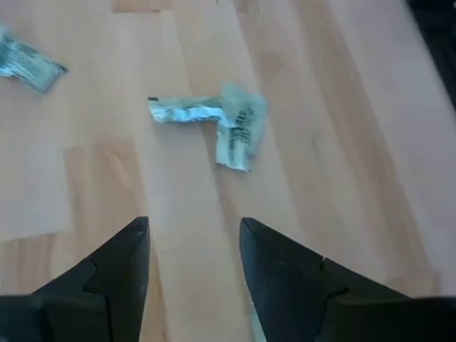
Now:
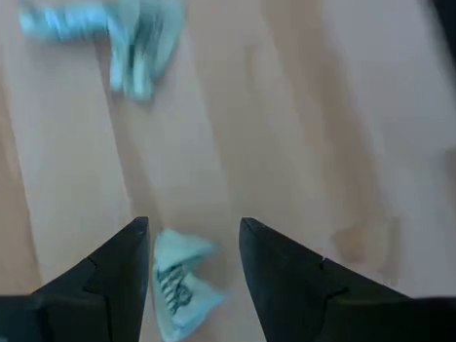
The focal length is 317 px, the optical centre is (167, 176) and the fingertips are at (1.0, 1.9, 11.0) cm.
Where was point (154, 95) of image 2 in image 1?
[248, 168]
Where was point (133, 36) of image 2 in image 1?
[233, 123]
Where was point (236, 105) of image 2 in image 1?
[309, 178]
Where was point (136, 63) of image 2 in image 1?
[236, 143]
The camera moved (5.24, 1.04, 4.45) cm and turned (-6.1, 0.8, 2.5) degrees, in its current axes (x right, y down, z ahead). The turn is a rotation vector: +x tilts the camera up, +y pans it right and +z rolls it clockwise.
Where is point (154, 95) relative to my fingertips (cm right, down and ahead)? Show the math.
Same point in image 1: (248, 168)
Lens distortion: small
Corrected for the turn = (248, 168) rotated by (6.1, -0.8, -2.5) degrees = (243, 131)
Shift in x = 243 - 154 = 89 px
Pixels from centre = 243 - 167 = 76 px
Depth = (focal length × move right - pixels from centre × move ahead) / shift = (317 × 5.24 - 76 × 4.45) / 89 = (1661.08 - 338.2) / 89 = 1322.88 / 89 = 14.9 cm
Right of the camera = (x - centre x) × depth / focal length = (154 - 167) × 14.9 / 317 = -0.6 cm
Down from the camera = (y - centre y) × depth / focal length = (95 - 176) × 14.9 / 317 = -3.8 cm
Offset = (right, down, depth) - fingertips = (-0.6, -3.8, 14.9) - (1.0, 1.9, 11.0) = (-1.6, -5.7, 3.9) cm
Between the fingers? no
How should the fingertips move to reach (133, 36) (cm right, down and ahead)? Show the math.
Same point in image 1: (233, 123)
Lens distortion: small
Corrected for the turn = (233, 123) rotated by (6.1, -0.8, -2.5) degrees = (227, 85)
Shift in x = 227 - 133 = 94 px
Pixels from centre = 227 - 167 = 60 px
Depth = (focal length × move right - pixels from centre × move ahead) / shift = (317 × 5.24 - 60 × 4.45) / 94 = (1661.08 - 267) / 94 = 1394.08 / 94 = 14.8 cm
Right of the camera = (x - centre x) × depth / focal length = (133 - 167) × 14.8 / 317 = -1.6 cm
Down from the camera = (y - centre y) × depth / focal length = (36 - 176) × 14.8 / 317 = -6.5 cm
Offset = (right, down, depth) - fingertips = (-1.6, -6.5, 14.8) - (1.0, 1.9, 11.0) = (-2.6, -8.4, 3.8) cm
Between the fingers? no
